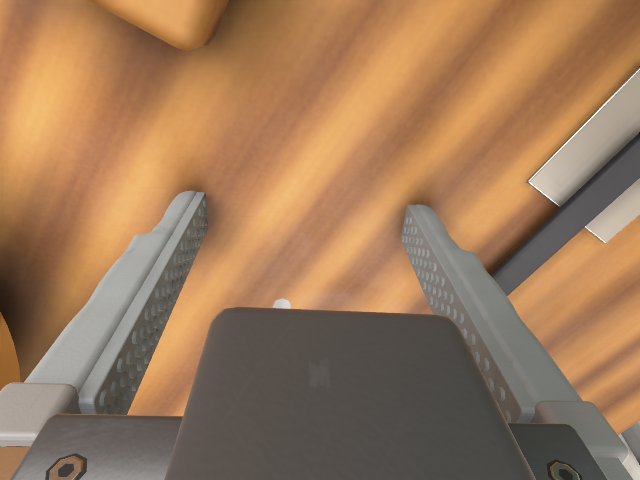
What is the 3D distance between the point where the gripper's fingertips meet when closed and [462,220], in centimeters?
6.6

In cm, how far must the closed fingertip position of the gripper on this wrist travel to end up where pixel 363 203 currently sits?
2.4

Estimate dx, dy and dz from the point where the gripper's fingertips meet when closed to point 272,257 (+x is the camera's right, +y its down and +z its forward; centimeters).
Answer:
(-1.5, 1.7, 0.9)

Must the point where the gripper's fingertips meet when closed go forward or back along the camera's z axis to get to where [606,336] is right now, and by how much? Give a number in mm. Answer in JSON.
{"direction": "forward", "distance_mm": 40}

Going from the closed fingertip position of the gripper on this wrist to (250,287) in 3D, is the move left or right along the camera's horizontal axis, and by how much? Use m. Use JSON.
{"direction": "left", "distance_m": 0.026}

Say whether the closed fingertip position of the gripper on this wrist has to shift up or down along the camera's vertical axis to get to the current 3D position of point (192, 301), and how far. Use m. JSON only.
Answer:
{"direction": "down", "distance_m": 0.038}

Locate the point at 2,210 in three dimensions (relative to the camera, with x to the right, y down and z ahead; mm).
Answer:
(-126, -12, 162)

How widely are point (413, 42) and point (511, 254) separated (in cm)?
9.8

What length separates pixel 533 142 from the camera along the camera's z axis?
0.514ft

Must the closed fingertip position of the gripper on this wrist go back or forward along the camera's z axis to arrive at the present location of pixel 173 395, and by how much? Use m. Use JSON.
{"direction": "forward", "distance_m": 0.048}

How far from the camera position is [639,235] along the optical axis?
0.588 ft

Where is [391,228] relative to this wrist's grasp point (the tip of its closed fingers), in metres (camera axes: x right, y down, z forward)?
(0.036, 0.005, 0.004)

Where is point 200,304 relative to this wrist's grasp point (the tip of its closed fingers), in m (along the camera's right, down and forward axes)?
(-0.050, 0.039, 0.020)

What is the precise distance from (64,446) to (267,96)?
0.395 ft

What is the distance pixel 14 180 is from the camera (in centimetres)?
15.6

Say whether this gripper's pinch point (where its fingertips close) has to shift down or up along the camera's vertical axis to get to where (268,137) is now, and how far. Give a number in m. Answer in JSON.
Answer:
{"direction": "up", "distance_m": 0.029}

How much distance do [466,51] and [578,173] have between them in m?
0.068

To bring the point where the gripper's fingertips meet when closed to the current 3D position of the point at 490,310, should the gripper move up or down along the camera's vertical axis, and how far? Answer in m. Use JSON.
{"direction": "down", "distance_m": 0.028}

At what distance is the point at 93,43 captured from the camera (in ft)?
0.441

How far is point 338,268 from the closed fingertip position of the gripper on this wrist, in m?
0.029
